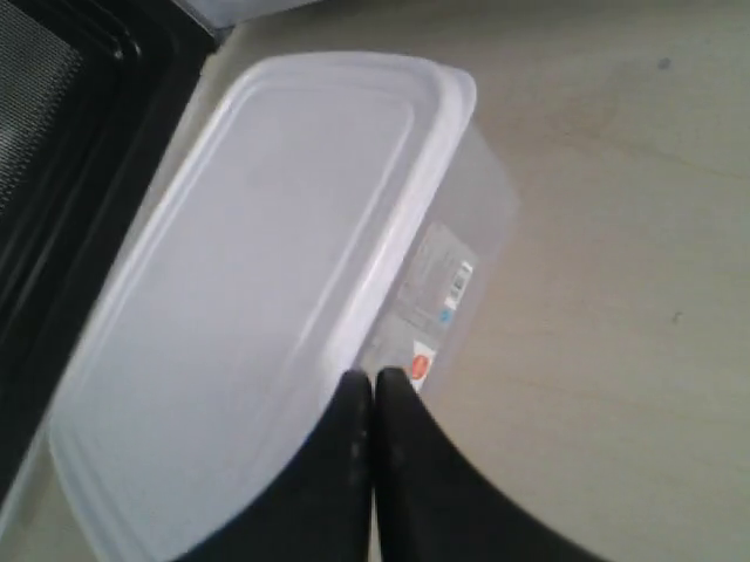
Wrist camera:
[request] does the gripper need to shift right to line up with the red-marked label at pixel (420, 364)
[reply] Yes
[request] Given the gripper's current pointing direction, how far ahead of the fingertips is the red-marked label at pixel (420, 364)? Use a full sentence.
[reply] Along the gripper's pointing direction, the red-marked label at pixel (420, 364) lies ahead of the fingertips by 6.6 centimeters.
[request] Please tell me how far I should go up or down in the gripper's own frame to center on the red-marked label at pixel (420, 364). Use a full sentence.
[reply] The up/down offset of the red-marked label at pixel (420, 364) from the tool axis, in gripper coordinates, is 2.9 centimeters down.
